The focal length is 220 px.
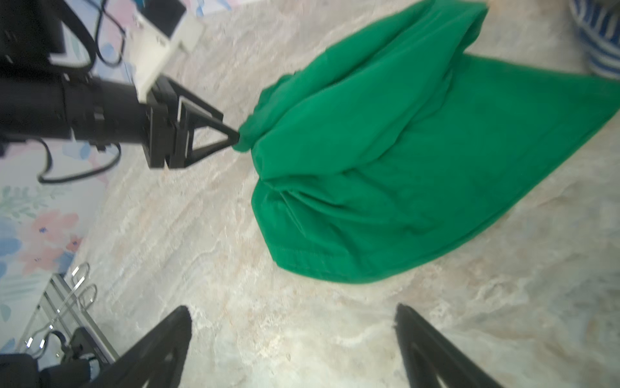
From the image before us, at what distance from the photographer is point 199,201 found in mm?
398

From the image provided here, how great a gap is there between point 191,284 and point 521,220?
0.422 m

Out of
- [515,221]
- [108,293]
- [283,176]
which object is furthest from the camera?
[108,293]

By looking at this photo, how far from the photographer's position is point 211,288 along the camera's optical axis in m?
0.331

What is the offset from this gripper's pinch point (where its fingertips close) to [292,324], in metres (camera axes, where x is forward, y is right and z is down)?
(0.171, -0.005, 0.100)

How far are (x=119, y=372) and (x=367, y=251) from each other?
22.8 centimetres

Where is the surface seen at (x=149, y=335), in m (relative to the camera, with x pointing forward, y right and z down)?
(0.075, -0.051, 0.046)

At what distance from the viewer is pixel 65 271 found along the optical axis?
54.1 cm

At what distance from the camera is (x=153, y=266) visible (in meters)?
0.401

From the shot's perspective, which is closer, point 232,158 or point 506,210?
point 506,210

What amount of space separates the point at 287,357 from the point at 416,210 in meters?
0.216

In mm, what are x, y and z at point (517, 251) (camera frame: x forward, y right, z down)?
(199, 202, 51)

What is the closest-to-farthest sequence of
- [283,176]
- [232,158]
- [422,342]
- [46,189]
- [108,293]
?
[422,342]
[283,176]
[232,158]
[108,293]
[46,189]

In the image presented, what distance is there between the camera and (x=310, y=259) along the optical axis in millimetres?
272

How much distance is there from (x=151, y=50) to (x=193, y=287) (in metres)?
0.303

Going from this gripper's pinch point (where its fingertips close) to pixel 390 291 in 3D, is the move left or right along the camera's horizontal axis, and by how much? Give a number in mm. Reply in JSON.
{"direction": "right", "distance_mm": 101}

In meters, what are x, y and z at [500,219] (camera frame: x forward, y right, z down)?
(0.210, 0.197, 0.025)

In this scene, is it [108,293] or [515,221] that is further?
[108,293]

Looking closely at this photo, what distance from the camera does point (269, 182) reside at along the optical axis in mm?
301

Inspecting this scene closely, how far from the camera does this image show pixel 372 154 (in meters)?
0.258

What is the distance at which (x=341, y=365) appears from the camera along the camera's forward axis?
231mm

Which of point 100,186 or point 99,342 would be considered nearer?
point 99,342

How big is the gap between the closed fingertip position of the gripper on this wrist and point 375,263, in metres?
0.173

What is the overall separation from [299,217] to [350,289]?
0.325 feet

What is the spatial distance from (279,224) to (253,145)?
0.349ft

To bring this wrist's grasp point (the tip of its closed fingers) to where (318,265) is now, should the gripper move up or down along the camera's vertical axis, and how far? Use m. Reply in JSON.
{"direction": "down", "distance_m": 0.033}

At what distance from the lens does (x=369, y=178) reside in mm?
265
